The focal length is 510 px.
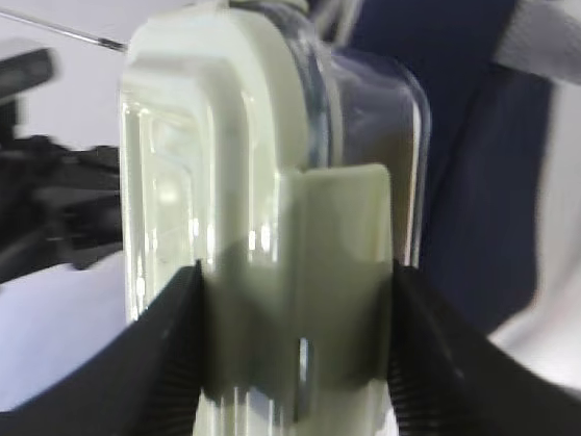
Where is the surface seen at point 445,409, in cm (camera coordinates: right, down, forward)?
(2.2, 2.7, 7.5)

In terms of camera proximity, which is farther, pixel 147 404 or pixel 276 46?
pixel 276 46

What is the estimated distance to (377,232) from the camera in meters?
0.099

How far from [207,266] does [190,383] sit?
0.91 inches

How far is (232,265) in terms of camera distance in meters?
0.103

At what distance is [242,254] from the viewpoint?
0.334 ft

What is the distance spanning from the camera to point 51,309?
2.888 feet

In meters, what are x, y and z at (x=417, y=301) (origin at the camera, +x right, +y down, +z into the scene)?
(0.024, 0.015, 0.096)

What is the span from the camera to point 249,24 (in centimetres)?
9.9

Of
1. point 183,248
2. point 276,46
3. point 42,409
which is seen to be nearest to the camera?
point 42,409

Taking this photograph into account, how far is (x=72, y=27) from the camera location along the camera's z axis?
2.490ft

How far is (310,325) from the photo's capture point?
0.097 meters

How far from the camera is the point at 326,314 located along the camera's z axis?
9.7cm

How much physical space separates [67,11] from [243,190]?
789 mm

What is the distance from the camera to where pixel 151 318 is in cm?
9.2

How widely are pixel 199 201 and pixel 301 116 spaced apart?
3.5 cm

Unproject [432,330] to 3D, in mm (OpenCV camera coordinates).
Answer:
(24, 19, 87)

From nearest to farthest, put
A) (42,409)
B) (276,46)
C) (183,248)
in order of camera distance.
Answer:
1. (42,409)
2. (276,46)
3. (183,248)

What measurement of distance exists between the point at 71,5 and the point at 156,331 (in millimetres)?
804

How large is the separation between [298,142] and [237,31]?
2.7 centimetres

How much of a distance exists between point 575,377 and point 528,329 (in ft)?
0.175

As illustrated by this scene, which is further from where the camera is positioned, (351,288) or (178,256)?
(178,256)

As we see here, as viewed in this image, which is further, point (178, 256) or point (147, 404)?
point (178, 256)
